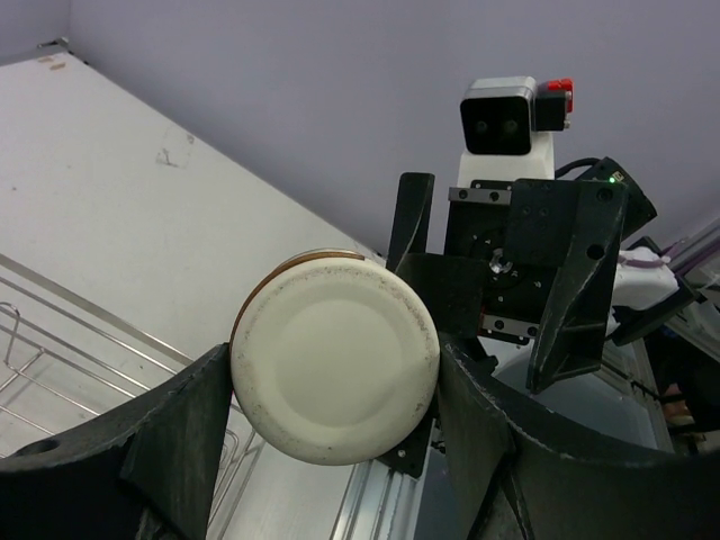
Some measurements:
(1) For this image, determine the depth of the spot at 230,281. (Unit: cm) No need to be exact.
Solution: 58 cm
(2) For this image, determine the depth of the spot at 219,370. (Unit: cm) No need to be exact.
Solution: 12 cm
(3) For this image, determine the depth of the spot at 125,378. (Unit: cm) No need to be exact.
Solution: 44 cm
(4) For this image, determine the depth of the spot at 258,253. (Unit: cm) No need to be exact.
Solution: 64 cm
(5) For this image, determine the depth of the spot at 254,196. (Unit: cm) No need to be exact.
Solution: 72 cm
